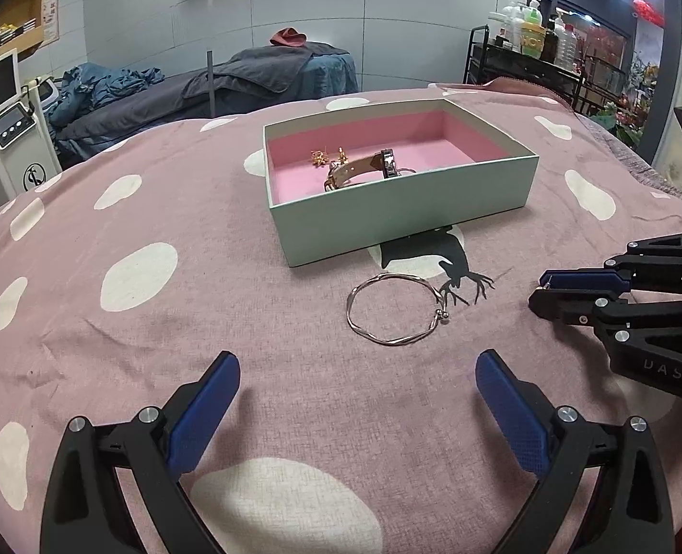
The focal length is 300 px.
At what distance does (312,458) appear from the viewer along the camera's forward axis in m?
0.103

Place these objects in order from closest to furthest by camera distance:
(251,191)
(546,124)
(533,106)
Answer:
(251,191) < (546,124) < (533,106)

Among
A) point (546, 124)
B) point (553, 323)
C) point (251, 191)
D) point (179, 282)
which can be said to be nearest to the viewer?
point (553, 323)

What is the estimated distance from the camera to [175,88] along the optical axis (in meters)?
0.735

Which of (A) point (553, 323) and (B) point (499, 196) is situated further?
(B) point (499, 196)

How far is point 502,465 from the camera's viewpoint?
0.302 ft

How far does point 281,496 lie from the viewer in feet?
0.276

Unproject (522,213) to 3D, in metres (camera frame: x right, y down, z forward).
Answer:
(0.146, -0.051, 0.203)

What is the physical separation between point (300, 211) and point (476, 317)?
11.4cm

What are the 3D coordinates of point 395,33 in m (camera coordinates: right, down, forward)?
(0.234, -1.103, 0.984)

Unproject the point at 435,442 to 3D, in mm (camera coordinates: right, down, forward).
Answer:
(39, 70, 106)

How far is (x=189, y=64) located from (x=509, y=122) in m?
1.847

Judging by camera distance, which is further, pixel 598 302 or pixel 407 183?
pixel 407 183

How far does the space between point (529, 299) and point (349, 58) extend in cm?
119.8

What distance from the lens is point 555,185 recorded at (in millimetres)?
220

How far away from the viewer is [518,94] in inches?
16.05

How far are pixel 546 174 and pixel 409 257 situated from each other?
0.193 m

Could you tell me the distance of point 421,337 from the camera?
0.144 metres

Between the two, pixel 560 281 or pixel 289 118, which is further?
pixel 289 118

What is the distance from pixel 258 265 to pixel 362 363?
9.4 centimetres

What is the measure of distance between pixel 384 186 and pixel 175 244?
15.8 cm

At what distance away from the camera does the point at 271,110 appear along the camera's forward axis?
0.405 metres

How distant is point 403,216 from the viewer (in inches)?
7.26
